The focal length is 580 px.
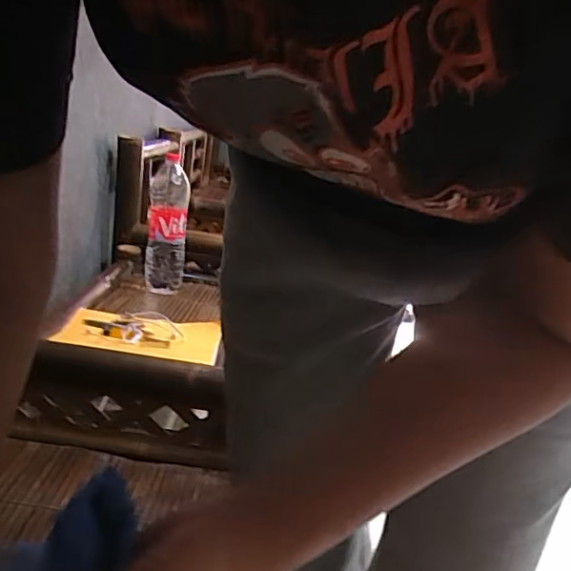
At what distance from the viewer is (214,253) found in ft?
6.947

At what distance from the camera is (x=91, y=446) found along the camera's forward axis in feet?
2.621

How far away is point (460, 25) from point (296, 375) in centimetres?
34.7

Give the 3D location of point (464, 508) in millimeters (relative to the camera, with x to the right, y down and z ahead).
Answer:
(141, 176, 455)

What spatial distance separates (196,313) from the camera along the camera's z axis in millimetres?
1395

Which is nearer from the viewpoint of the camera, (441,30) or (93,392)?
(441,30)

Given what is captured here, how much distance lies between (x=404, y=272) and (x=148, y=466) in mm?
496

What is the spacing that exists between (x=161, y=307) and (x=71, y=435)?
0.543 metres

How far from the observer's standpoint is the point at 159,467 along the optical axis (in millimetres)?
791

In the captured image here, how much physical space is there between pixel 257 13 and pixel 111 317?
3.228ft

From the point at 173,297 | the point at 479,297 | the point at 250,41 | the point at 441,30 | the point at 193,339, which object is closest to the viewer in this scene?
the point at 441,30

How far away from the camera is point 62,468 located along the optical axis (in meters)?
0.747

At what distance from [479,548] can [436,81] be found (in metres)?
0.366

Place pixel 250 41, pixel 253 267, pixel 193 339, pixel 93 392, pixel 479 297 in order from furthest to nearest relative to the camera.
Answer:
pixel 193 339 → pixel 93 392 → pixel 253 267 → pixel 479 297 → pixel 250 41

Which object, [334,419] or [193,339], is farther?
[193,339]

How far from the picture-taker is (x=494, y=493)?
0.449 m

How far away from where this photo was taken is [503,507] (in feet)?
1.453

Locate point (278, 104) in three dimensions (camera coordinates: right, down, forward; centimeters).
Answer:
(-0.3, -7.7, 25.4)

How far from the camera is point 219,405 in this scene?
3.053 ft

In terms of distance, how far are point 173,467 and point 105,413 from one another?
0.171 meters

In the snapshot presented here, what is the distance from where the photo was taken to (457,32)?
0.661 ft

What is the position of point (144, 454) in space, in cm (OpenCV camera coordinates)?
(-20.2, 24.2, 81.0)

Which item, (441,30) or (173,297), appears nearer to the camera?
(441,30)
